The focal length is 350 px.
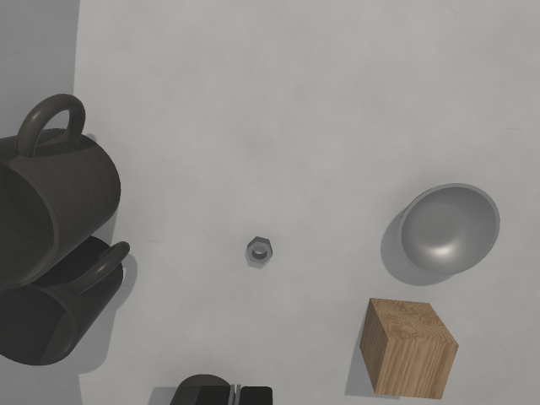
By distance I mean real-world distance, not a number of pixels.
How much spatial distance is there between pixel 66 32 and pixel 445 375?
0.384 metres

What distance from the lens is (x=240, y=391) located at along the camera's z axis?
0.146m

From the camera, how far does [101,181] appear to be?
25.6cm

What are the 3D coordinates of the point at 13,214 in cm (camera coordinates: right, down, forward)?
(-20.0, 1.0, 27.5)

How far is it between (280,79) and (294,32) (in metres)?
0.033

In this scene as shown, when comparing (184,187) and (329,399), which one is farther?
(329,399)

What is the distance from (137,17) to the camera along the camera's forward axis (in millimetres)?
247

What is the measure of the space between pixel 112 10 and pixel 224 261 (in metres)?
0.208

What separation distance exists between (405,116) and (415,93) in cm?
1.7

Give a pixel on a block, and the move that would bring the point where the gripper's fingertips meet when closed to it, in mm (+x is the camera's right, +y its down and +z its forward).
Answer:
[407,348], offset (120, 28, 118)

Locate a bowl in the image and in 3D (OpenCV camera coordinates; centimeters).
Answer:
[448,229], at (14.8, 2.3, 29.1)

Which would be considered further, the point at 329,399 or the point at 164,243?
the point at 329,399

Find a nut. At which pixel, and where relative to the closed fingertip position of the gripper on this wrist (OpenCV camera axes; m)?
[259,256], offset (0.006, -0.038, 0.149)

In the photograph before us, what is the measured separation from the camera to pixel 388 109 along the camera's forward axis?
0.868 ft

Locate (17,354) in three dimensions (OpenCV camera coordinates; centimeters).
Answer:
(-18.0, 10.9, 25.1)

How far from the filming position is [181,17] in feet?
0.808

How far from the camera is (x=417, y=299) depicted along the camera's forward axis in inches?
12.52

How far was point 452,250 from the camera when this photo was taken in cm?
29.2

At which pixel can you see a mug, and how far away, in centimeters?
(44, 319), 28.5 centimeters

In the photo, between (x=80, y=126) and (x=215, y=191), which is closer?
(x=80, y=126)

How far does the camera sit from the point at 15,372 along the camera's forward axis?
35.0cm
